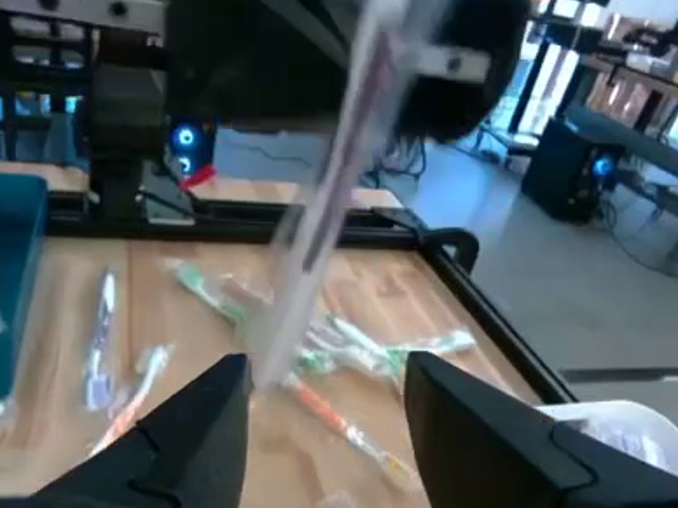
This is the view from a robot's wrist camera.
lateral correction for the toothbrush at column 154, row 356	4.5 inches to the left
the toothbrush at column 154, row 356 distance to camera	17.7 inches
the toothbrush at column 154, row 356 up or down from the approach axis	down
